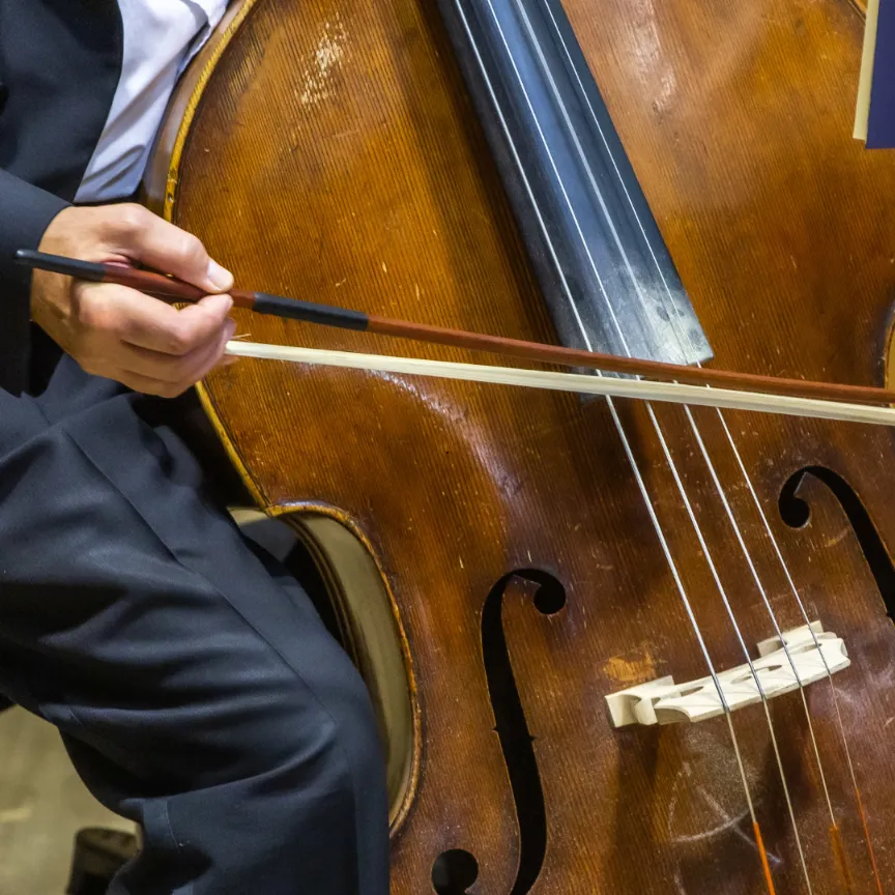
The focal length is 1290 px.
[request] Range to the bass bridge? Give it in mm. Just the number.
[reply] 801
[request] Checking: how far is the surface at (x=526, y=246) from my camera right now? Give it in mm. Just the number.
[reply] 819
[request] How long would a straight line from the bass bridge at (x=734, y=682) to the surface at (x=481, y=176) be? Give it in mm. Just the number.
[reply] 357
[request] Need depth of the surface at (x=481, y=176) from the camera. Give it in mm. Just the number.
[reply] 830
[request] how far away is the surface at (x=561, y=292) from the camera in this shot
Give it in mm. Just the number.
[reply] 806
